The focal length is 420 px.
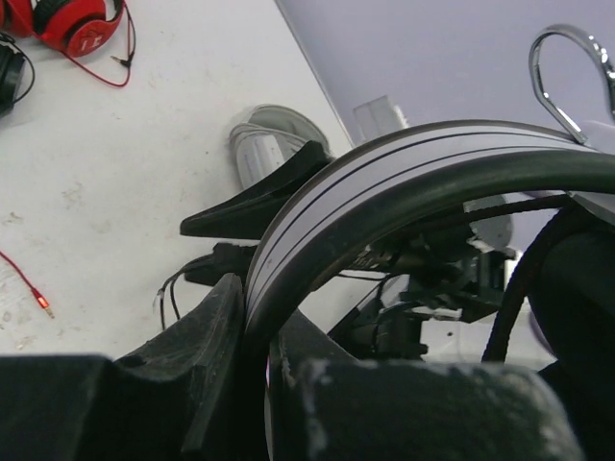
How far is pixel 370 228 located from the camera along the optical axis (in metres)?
0.084

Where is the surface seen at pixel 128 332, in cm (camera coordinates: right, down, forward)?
(-21.4, 12.2, 47.7)

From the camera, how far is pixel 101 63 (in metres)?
0.537

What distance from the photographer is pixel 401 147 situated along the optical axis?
0.100 m

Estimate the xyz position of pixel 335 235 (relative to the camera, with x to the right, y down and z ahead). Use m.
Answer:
(0.006, 0.001, 0.085)

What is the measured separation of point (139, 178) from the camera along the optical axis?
0.534 metres

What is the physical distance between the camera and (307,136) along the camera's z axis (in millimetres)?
694

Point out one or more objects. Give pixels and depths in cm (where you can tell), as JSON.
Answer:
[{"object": "striped band", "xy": [364, 182]}, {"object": "metal hook", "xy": [576, 67], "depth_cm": 62.4}]

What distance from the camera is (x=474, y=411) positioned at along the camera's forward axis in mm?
32

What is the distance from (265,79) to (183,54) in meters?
0.155

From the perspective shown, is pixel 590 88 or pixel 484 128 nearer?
pixel 484 128

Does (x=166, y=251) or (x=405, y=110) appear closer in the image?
(x=166, y=251)

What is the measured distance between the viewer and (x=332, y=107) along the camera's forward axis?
0.841 meters

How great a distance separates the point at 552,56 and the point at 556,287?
629 millimetres

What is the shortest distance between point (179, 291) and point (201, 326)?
0.464 m

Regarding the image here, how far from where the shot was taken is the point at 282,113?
670mm

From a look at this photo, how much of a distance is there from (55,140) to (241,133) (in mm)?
244

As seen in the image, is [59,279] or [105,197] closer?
[59,279]
